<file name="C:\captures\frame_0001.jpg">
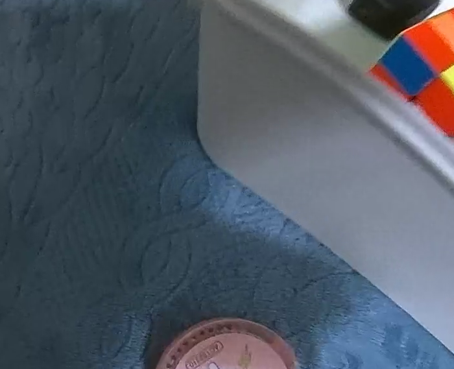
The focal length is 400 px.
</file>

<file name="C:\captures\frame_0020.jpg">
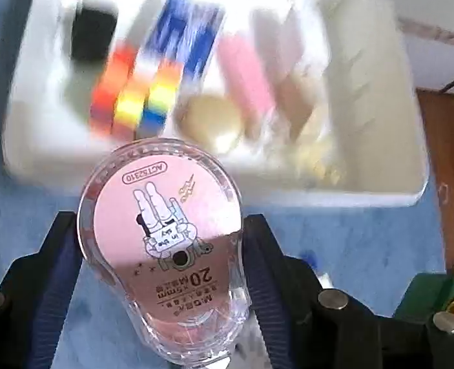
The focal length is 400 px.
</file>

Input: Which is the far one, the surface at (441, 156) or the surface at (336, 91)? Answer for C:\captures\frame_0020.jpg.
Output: surface at (441, 156)
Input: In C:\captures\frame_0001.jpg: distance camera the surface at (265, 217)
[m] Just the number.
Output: 0.14
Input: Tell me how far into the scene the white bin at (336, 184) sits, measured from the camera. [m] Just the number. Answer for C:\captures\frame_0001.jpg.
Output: 0.10
